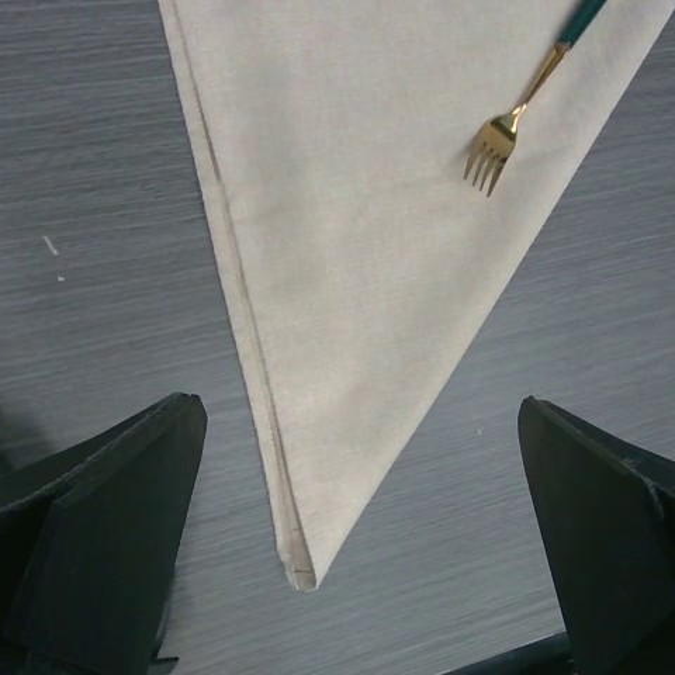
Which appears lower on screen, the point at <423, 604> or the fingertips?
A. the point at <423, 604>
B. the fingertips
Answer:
A
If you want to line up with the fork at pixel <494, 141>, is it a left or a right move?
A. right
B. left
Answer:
A
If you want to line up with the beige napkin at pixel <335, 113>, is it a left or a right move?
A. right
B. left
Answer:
B
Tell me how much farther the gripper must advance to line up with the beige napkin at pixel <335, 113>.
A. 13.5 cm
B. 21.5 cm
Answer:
B
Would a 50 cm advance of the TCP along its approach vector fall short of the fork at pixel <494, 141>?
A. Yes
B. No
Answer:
B
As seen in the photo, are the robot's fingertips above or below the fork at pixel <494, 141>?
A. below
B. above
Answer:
A
